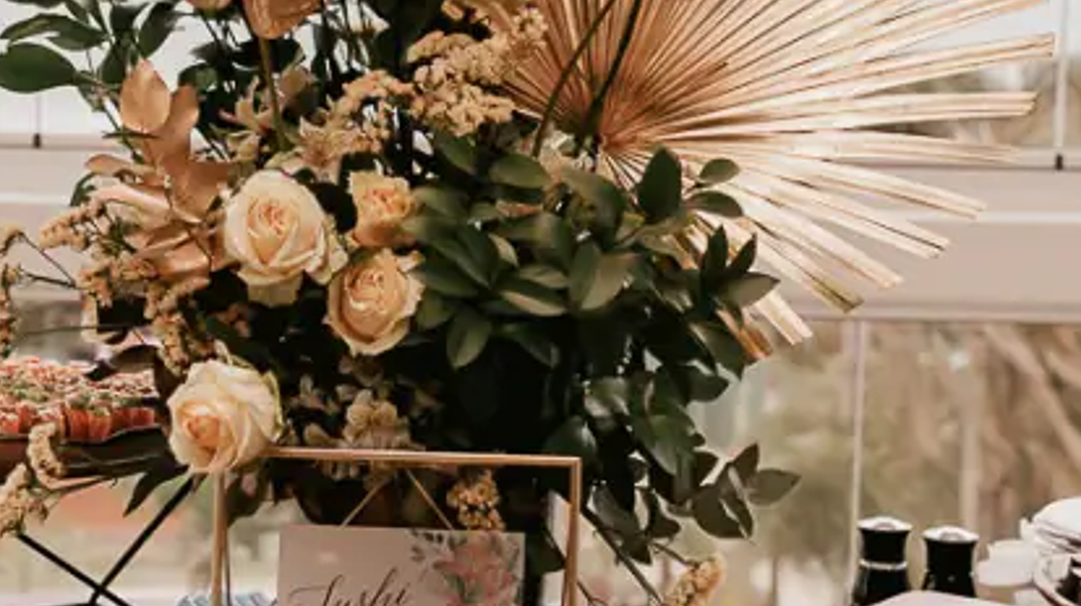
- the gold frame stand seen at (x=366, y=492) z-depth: 83 inches
